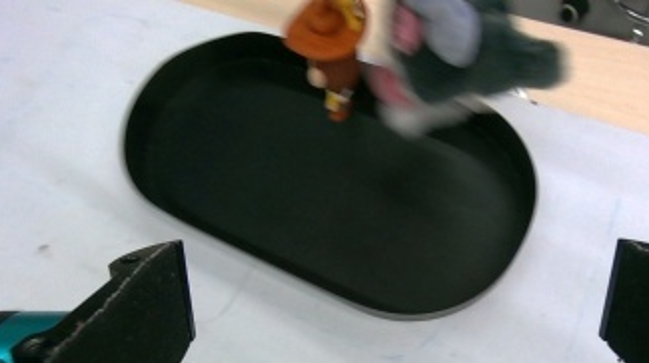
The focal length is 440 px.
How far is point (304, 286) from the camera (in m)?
0.29
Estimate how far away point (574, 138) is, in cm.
28.9
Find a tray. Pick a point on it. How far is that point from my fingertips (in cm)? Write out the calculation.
Where the fingertips would meet: at (383, 264), depth ~ 11.2 cm
Tray: at (326, 228), depth ~ 29.7 cm
Ahead = object depth - fingertip depth = 29.7 - 11.2 = 18.5 cm
Right of the fingertips ~ -2.4 cm
Down from the fingertips ~ -1.4 cm
Total distance = sqrt(ahead**2 + right**2 + down**2) = sqrt(18.5**2 + (-2.4)**2 + (-1.4)**2) = 18.7 cm
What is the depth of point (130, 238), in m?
0.32
